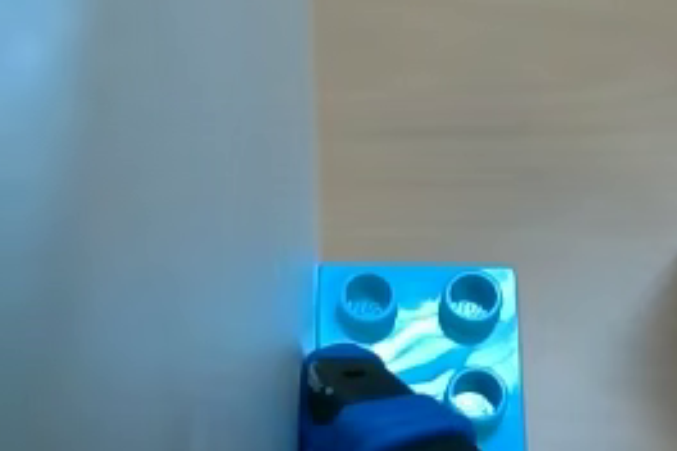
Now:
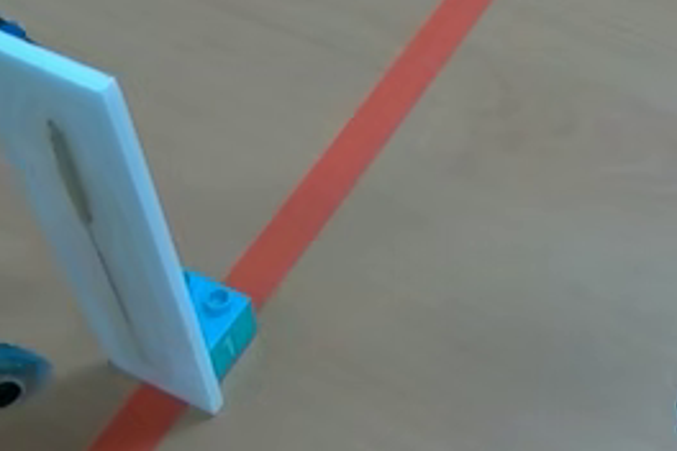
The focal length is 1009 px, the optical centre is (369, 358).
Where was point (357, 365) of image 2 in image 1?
out of view
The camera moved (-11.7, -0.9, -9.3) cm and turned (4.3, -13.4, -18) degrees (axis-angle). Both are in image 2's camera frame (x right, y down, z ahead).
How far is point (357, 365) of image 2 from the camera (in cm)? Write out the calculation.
In image 1: out of view, so can't triangulate
Depth ~ 36.1 cm
